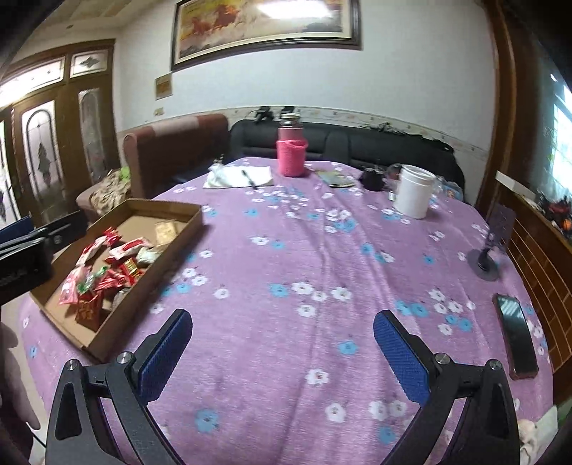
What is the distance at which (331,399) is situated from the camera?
0.156m

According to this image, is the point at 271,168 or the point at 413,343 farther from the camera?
the point at 271,168

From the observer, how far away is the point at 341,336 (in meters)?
0.214

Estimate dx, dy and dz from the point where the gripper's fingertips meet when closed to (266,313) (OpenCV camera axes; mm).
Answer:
(-19, 38, 109)

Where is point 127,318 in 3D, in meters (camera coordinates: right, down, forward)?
(-0.183, 0.085, 0.201)

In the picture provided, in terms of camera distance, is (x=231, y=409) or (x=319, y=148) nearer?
(x=231, y=409)

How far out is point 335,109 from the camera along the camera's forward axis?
143.5 cm

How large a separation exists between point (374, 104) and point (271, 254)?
5.336ft

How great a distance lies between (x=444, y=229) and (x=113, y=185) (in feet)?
8.298

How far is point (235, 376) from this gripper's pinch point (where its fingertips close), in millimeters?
105

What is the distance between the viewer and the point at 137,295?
0.724ft

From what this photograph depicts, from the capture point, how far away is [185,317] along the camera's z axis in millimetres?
96

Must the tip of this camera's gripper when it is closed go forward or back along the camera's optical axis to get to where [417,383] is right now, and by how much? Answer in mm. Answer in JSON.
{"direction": "back", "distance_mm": 71}

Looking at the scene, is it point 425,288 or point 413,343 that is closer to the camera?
point 413,343

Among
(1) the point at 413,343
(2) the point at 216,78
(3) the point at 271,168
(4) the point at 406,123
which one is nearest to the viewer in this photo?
(1) the point at 413,343

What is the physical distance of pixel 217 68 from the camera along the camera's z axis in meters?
1.489

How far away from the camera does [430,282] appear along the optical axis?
0.273m

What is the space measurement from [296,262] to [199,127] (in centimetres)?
163.0

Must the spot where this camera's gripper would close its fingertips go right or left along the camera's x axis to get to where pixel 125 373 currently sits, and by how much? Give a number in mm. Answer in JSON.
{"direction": "left", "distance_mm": 56}

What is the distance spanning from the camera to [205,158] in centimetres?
164.3

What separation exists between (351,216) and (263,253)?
0.176m

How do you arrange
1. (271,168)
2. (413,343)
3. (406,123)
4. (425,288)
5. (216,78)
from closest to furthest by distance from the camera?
(413,343) → (425,288) → (271,168) → (406,123) → (216,78)

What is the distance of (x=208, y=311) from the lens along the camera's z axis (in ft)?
0.775

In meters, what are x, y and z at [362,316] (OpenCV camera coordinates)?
(0.092, 0.081, 0.234)

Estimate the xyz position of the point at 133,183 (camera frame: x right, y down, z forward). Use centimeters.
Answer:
(-101.6, -43.2, 120.0)

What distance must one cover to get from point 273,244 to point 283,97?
5.545ft

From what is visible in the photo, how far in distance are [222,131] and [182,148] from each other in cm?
49.6
